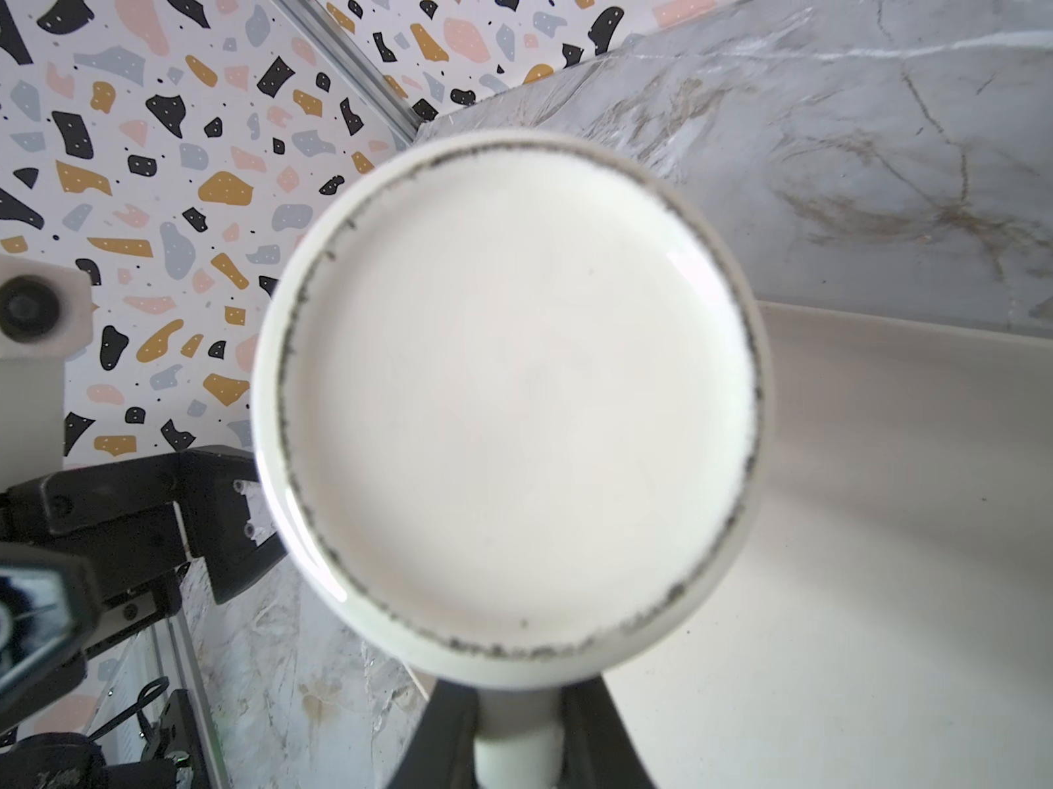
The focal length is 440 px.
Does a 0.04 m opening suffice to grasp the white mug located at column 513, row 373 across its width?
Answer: nope
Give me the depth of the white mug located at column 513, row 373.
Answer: 0.064 m
